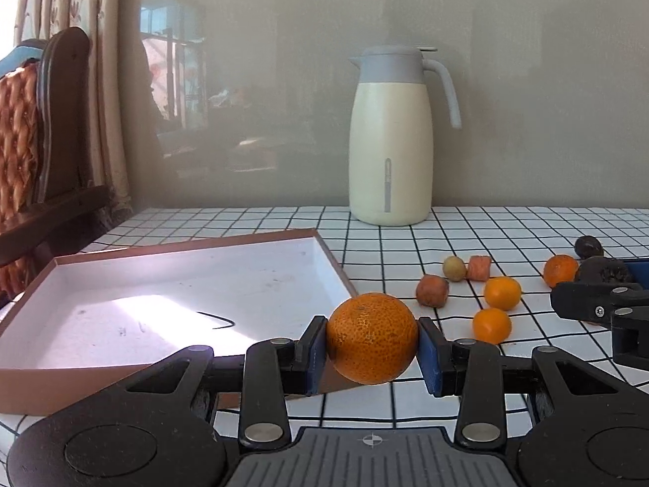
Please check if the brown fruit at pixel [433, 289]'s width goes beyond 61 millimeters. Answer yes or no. No.
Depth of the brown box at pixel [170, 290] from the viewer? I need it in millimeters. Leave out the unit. 359
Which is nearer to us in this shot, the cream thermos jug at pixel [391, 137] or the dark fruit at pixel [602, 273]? dark fruit
